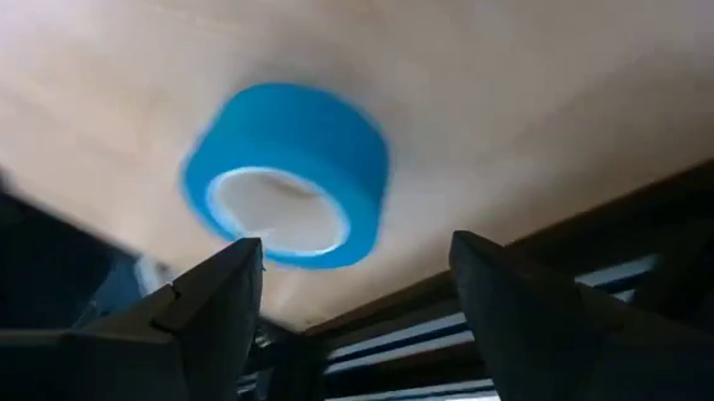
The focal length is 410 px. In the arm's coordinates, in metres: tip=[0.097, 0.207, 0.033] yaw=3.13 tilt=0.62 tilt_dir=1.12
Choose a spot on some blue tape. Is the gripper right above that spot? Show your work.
Blue tape: at (285, 127)
Going straight down, the gripper lands at: (363, 218)
Error right in the image: about -0.025 m
Error up in the image: about 0.022 m
Image right, in the arm's axes = (cos(yaw), sin(yaw)) = (cos(3.13), sin(3.13)) = (-1.000, 0.012)
Image up, in the arm's axes = (-sin(yaw), cos(yaw)) = (-0.012, -1.000)
Move = error right * image right + error up * image up = -0.025 * (-1.000, 0.012) + 0.022 * (-0.012, -1.000) = (0.025, -0.022) m
New position = tip + move = (0.097, 0.207) + (0.025, -0.022) = (0.122, 0.185) m
Distance to move = sqrt(0.025^2 + (-0.022)^2) = 0.033 m
Lined up (within 0.02 m)? 0.033 >= 0.02, so no
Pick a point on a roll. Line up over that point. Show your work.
Roll: at (319, 168)
Going straight down, the gripper lands at: (363, 218)
Error right in the image: about -0.013 m
Error up in the image: about 0.017 m
Image right, in the arm's axes = (cos(yaw), sin(yaw)) = (cos(3.13), sin(3.13)) = (-1.000, 0.012)
Image up, in the arm's axes = (-sin(yaw), cos(yaw)) = (-0.012, -1.000)
Move = error right * image right + error up * image up = -0.013 * (-1.000, 0.012) + 0.017 * (-0.012, -1.000) = (0.013, -0.017) m
New position = tip + move = (0.097, 0.207) + (0.013, -0.017) = (0.110, 0.190) m
Distance to move = sqrt(0.013^2 + (-0.017)^2) = 0.021 m
Lined up to begin with (within 0.02 m)? 0.021 >= 0.02, so no
